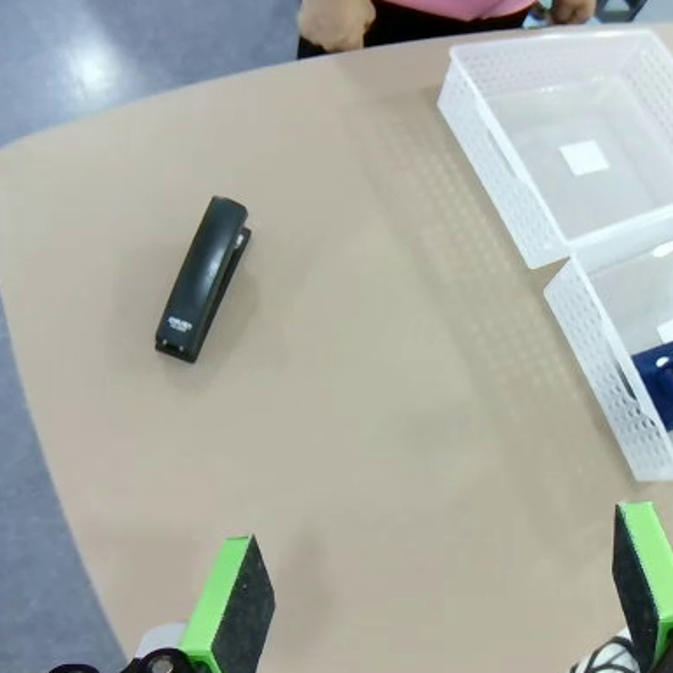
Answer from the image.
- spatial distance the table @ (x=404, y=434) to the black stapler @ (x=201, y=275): 195 mm
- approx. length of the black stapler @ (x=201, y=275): 120 mm
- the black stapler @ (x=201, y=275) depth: 431 mm
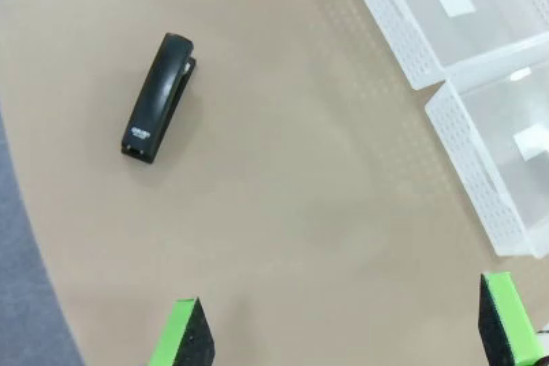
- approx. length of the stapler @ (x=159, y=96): 120 mm
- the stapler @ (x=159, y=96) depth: 431 mm
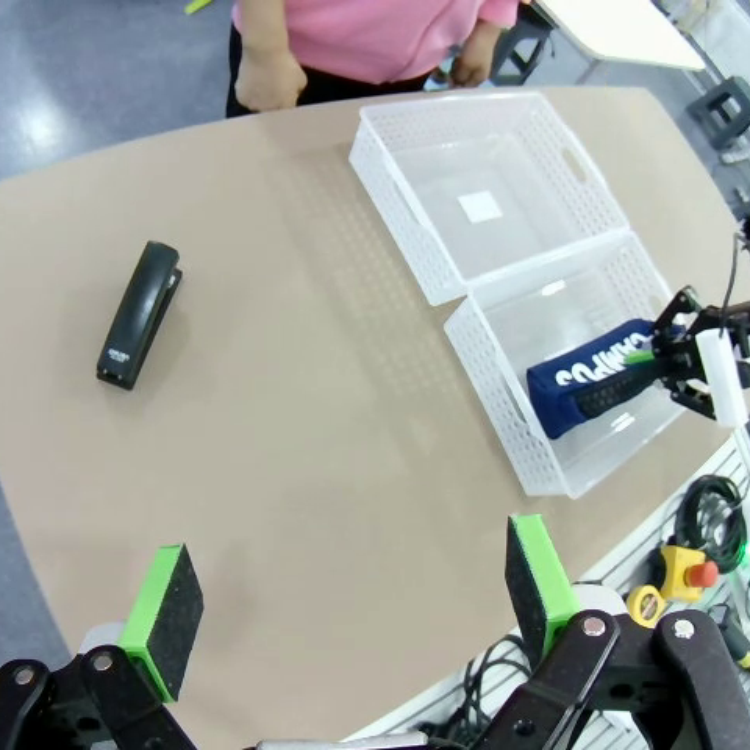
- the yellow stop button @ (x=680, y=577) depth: 649 mm
